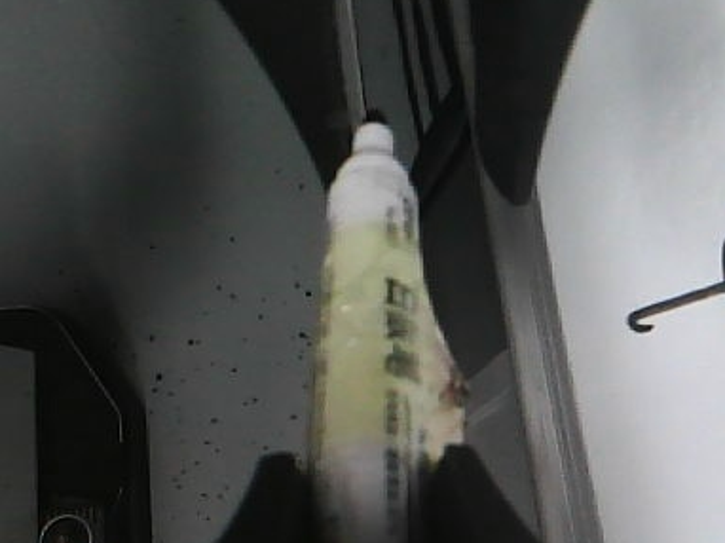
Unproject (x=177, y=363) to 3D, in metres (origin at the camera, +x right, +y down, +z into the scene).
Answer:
(-0.230, 0.114, 1.156)

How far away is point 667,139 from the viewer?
290 millimetres

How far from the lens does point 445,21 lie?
0.38 m

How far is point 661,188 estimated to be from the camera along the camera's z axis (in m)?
0.29

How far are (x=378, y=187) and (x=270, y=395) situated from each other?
1.02 m

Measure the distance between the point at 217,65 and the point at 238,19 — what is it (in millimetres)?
1190

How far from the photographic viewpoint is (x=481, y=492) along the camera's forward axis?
101 mm

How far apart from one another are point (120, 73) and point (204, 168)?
18.1 cm

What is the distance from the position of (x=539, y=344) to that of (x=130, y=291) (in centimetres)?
94.3

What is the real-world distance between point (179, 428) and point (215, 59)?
0.51 metres

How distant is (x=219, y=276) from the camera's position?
119.8cm

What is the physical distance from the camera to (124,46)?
1.29 m

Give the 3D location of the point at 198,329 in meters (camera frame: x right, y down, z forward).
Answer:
(-0.207, 0.073, 1.172)

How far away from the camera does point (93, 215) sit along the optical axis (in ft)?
3.97

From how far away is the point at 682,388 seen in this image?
275mm

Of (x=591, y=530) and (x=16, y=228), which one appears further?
(x=16, y=228)

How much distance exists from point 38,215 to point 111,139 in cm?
13.9

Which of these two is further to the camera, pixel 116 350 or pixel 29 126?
pixel 29 126

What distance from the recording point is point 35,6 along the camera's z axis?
50.99 inches

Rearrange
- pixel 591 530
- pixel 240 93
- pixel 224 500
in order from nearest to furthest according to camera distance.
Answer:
pixel 591 530
pixel 224 500
pixel 240 93

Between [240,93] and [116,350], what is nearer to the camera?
[116,350]

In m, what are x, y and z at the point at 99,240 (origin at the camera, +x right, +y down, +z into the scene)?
(-0.338, -0.040, 1.201)

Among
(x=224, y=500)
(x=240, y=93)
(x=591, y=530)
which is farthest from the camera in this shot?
(x=240, y=93)
